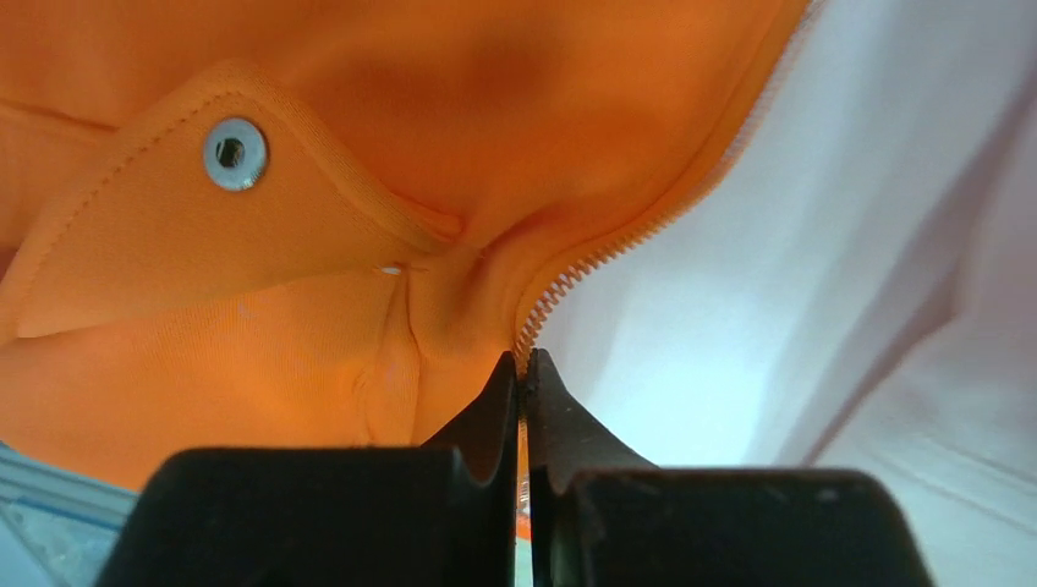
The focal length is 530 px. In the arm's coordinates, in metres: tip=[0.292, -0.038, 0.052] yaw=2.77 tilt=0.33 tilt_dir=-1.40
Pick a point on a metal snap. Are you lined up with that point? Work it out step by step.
Metal snap: at (232, 152)
Spot straight below the gripper: (546, 288)
Error right in the image ≈ -0.072 m
Error up in the image ≈ 0.057 m
Image right, in the arm's axes = (cos(yaw), sin(yaw)) = (cos(2.77), sin(2.77)) = (-0.932, 0.363)
Image up, in the arm's axes = (-sin(yaw), cos(yaw)) = (-0.363, -0.932)
Move = error right * image right + error up * image up = -0.072 * (-0.932, 0.363) + 0.057 * (-0.363, -0.932) = (0.046, -0.079) m
Goal = tip + move = (0.292, -0.038) + (0.046, -0.079) = (0.338, -0.117) m
Distance to move = sqrt(0.046^2 + (-0.079)^2) = 0.091 m
Lined up (within 0.02 m)? 0.091 >= 0.02, so no
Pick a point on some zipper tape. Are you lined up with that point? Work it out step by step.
Zipper tape: at (575, 275)
Spot straight below the gripper: (546, 288)
Error right in the image ≈ 0.012 m
Error up in the image ≈ 0.025 m
Image right, in the arm's axes = (cos(yaw), sin(yaw)) = (cos(2.77), sin(2.77)) = (-0.932, 0.363)
Image up, in the arm's axes = (-sin(yaw), cos(yaw)) = (-0.363, -0.932)
Move = error right * image right + error up * image up = 0.012 * (-0.932, 0.363) + 0.025 * (-0.363, -0.932) = (-0.020, -0.019) m
Goal = tip + move = (0.292, -0.038) + (-0.020, -0.019) = (0.272, -0.057) m
Distance to move = sqrt((-0.020)^2 + (-0.019)^2) = 0.028 m
Lined up (within 0.02 m)? 0.028 >= 0.02, so no
